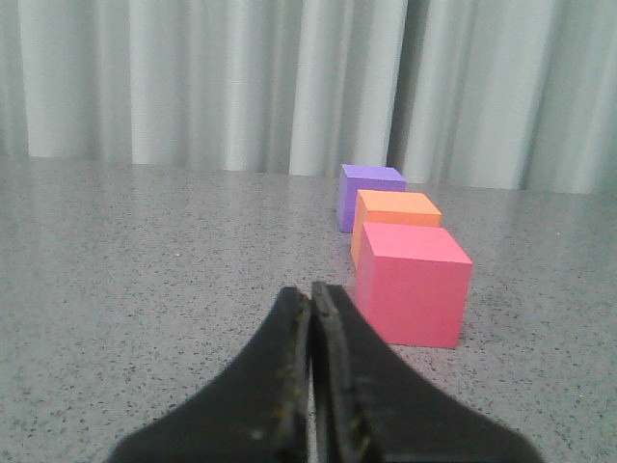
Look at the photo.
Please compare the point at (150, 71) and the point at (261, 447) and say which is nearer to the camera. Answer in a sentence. Depth-wise, of the point at (150, 71) and the point at (261, 447), the nearer is the point at (261, 447).
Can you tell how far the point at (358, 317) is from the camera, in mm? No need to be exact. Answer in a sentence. The point at (358, 317) sits 100 millimeters from the camera.
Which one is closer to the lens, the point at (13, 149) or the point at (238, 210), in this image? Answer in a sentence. Between the point at (13, 149) and the point at (238, 210), the one closer to the camera is the point at (238, 210).
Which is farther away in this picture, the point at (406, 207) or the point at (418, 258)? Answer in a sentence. In terms of distance to the camera, between the point at (406, 207) and the point at (418, 258) the larger belongs to the point at (406, 207).
